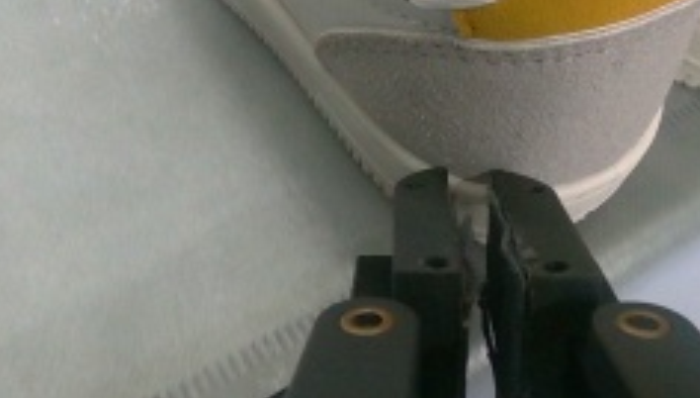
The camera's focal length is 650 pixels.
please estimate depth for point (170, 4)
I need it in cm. 15.0
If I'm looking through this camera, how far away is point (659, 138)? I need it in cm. 14.1
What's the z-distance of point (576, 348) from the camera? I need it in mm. 77
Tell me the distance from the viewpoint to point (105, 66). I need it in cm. 14.3
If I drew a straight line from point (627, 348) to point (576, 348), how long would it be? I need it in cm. 1.1
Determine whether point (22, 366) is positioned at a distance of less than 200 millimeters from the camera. Yes
